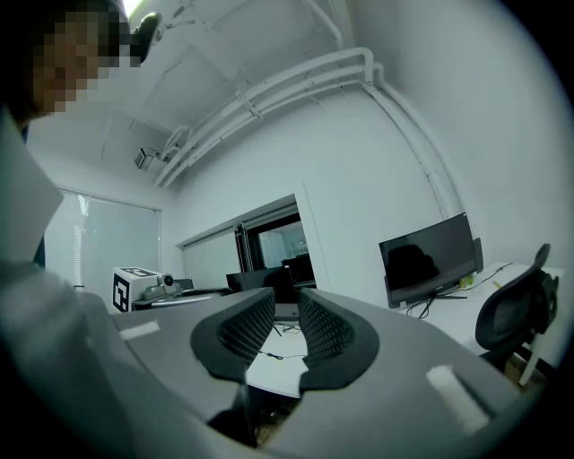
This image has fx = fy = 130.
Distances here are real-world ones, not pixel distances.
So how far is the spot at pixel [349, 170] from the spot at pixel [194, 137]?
approx. 175.7 centimetres
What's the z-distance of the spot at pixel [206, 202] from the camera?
approx. 165.8 centimetres
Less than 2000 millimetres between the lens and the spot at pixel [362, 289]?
yes
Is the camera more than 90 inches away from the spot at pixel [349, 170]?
no
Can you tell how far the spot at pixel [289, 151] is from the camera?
approx. 123.9 centimetres
